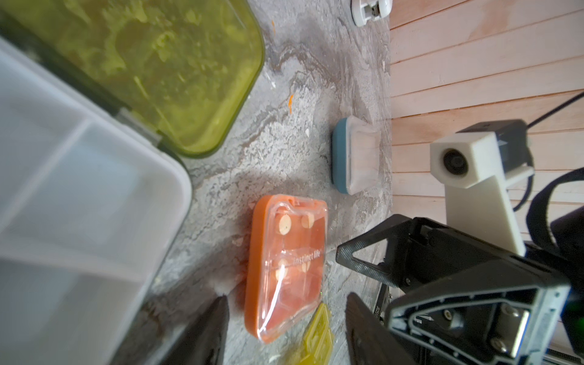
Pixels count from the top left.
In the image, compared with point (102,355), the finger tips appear higher.
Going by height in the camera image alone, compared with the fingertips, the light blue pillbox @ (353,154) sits higher.
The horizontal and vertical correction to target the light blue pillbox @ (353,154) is 0.062 meters to the right and 0.027 meters up.
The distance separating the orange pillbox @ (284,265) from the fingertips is 0.016 meters.
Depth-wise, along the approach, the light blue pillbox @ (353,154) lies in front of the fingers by 0.119 meters.
